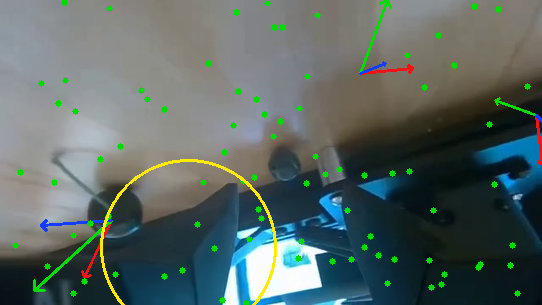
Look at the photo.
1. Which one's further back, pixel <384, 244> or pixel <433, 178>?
pixel <433, 178>
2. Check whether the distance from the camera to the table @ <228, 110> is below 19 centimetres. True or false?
true
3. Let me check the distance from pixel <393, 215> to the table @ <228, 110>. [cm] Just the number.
6.1
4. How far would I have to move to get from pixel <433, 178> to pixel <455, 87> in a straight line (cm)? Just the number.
4.3
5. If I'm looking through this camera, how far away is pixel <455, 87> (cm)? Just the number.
10.3
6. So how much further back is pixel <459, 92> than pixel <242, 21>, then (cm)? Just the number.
3.9
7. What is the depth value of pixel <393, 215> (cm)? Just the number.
7.3
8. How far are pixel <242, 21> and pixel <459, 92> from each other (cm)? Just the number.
9.1
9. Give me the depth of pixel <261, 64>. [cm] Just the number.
8.0
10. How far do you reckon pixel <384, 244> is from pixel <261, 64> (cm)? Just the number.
6.1
